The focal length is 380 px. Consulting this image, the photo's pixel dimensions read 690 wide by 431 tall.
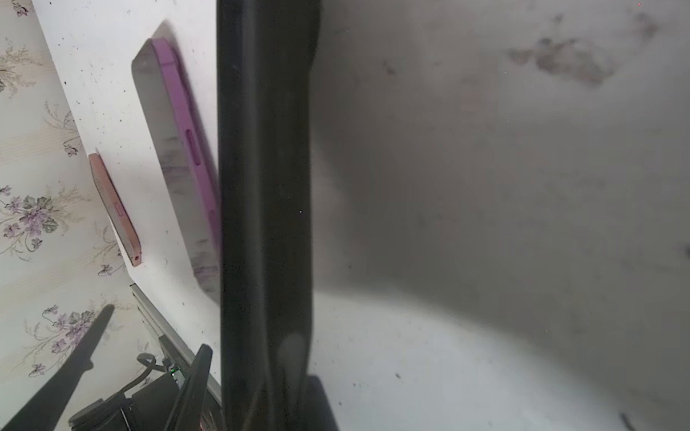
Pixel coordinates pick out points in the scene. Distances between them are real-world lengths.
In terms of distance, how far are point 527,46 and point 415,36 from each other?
23 mm

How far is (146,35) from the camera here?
19.9 cm

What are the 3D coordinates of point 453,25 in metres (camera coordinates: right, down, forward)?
(0.021, -0.036, 0.077)

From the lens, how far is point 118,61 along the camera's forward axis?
26.1 cm

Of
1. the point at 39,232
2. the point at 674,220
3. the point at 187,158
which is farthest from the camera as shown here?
the point at 39,232

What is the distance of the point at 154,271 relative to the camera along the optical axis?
44.0cm

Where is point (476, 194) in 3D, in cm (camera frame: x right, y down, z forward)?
(2.8, -0.5, 8.9)

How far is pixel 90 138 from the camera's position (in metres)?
0.485

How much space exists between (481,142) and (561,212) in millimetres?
19

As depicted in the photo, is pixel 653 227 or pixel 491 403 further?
pixel 491 403

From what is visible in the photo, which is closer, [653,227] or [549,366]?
[653,227]

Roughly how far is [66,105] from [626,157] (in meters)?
0.775

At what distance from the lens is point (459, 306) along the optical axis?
10.7 centimetres

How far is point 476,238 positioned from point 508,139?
0.024 meters

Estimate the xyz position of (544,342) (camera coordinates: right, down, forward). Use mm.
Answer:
(41, 25, 93)

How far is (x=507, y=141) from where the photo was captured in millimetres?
80

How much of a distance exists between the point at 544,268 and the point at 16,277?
0.783 m

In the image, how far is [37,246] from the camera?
60.0 centimetres

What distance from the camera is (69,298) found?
2.110 ft

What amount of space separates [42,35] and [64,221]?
12.06 inches

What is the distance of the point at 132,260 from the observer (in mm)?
480

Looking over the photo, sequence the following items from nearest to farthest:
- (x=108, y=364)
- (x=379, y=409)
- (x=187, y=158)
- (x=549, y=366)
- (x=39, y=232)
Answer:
(x=549, y=366) → (x=379, y=409) → (x=187, y=158) → (x=39, y=232) → (x=108, y=364)

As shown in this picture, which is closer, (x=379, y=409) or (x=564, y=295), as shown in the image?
(x=564, y=295)
